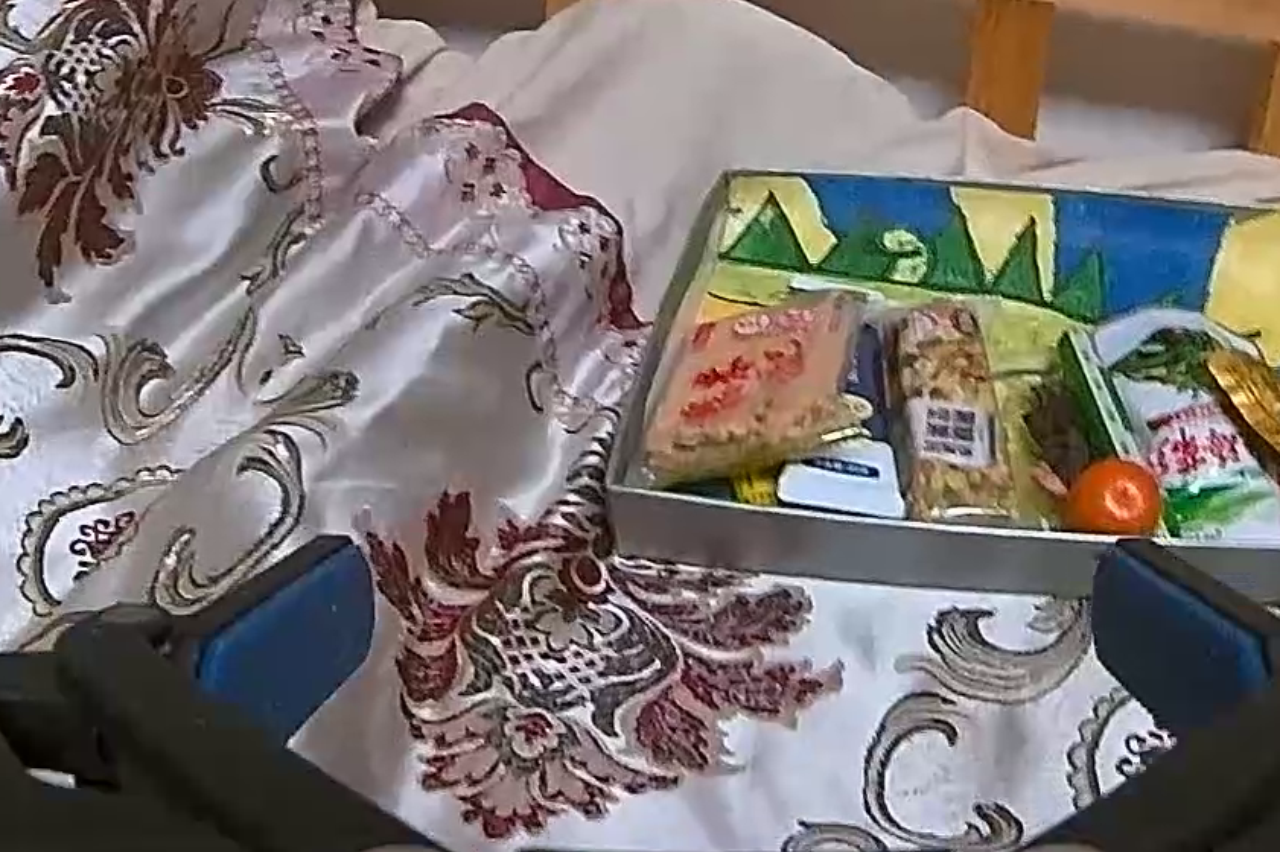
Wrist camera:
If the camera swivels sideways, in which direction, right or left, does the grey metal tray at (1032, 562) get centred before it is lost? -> right
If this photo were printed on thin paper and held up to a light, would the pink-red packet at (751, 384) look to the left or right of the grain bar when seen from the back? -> right
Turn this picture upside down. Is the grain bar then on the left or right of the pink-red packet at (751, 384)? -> left
